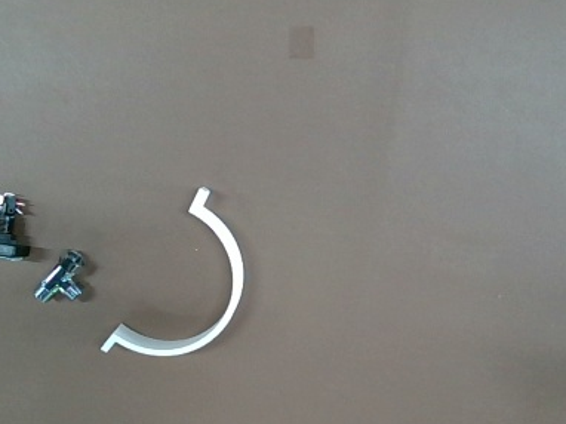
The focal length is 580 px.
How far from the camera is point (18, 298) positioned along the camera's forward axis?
0.592 metres

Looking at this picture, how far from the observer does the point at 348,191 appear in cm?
56.4

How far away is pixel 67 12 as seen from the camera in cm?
55.7

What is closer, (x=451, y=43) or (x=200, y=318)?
(x=451, y=43)

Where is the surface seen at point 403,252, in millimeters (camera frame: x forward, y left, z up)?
(568, -120, -41)

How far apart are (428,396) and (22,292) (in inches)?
17.12

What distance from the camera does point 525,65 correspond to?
54.2 cm

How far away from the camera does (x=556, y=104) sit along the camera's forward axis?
54.5 cm

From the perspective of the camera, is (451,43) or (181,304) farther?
(181,304)

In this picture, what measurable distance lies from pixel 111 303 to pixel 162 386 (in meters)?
0.102

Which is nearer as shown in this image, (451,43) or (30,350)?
(451,43)

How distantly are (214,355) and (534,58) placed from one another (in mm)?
425

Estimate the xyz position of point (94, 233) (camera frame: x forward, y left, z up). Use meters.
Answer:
(0.581, 0.191, -0.022)

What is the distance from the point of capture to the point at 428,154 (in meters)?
0.556

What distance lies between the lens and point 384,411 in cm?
58.7

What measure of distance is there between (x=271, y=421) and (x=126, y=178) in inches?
11.51

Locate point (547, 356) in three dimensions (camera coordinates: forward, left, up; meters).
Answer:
(0.572, -0.270, -0.148)

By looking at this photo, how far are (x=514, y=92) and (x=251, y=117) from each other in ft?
0.823

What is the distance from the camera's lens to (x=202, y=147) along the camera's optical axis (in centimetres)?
56.6

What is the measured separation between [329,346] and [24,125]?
0.376m

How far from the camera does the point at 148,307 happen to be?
23.09 inches
